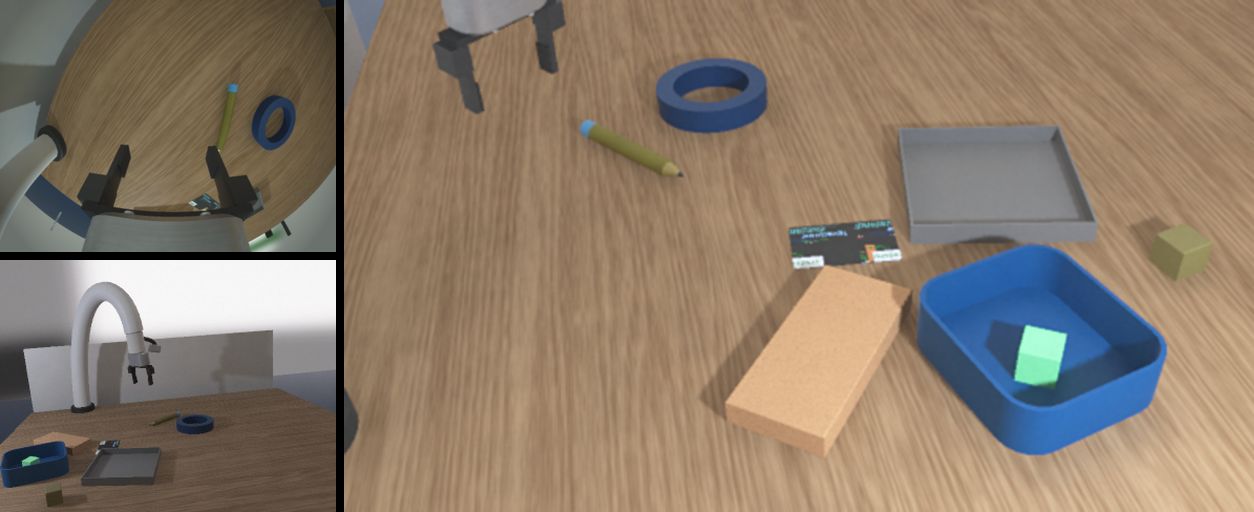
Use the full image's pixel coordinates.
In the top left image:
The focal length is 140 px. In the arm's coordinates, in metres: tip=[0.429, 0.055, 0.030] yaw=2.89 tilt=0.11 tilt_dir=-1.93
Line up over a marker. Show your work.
Marker: pixel (227, 116)
Where the gripper would land: (168, 113)
Offset right in the picture ≈ 0.097 m
Offset up in the picture ≈ 0.002 m
Picture right, in the arm's axes = (cos(yaw), sin(yaw)) = (cos(2.89), sin(2.89)) = (-0.969, 0.249)
Picture up, in the arm's axes = (-sin(yaw), cos(yaw)) = (-0.249, -0.969)
Move = offset right × picture right + offset up × picture up = 0.097 × (-0.969, 0.249) + 0.002 × (-0.249, -0.969) = (-0.094, 0.022) m
New position = tip + move = (0.429, 0.055) + (-0.094, 0.022) = (0.335, 0.077) m
Length of the move = √((-0.094)² + 0.022²) = 0.097 m
Lined up already (within 0.02 m)? 0.097 ≥ 0.02, so no
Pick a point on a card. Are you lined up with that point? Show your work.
Card: pixel (204, 203)
Where the gripper would land: (168, 113)
Offset right in the picture ≈ 0.099 m
Offset up in the picture ≈ -0.241 m
Picture right, in the arm's axes = (cos(yaw), sin(yaw)) = (cos(2.89), sin(2.89)) = (-0.969, 0.249)
Picture up, in the arm's axes = (-sin(yaw), cos(yaw)) = (-0.249, -0.969)
Move = offset right × picture right + offset up × picture up = 0.099 × (-0.969, 0.249) + (-0.241) × (-0.249, -0.969) = (-0.036, 0.258) m
New position = tip + move = (0.429, 0.055) + (-0.036, 0.258) = (0.393, 0.313) m
Length of the move = √((-0.036)² + 0.258²) = 0.260 m
Lined up (within 0.02 m)? 0.260 ≥ 0.02, so no
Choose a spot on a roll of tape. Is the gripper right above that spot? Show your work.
Roll of tape: pixel (263, 117)
Where the gripper would land: (168, 113)
Offset right in the picture ≈ 0.167 m
Offset up in the picture ≈ 0.006 m (measured in the arm's xy plane; from this camera angle, the point appears below the landing spot)
Picture right, in the arm's axes = (cos(yaw), sin(yaw)) = (cos(2.89), sin(2.89)) = (-0.969, 0.249)
Picture up, in the arm's axes = (-sin(yaw), cos(yaw)) = (-0.249, -0.969)
Move = offset right × picture right + offset up × picture up = 0.167 × (-0.969, 0.249) + 0.006 × (-0.249, -0.969) = (-0.163, 0.036) m
New position = tip + move = (0.429, 0.055) + (-0.163, 0.036) = (0.266, 0.091) m
Length of the move = √((-0.163)² + 0.036²) = 0.167 m
Lined up (within 0.02 m)? 0.167 ≥ 0.02, so no
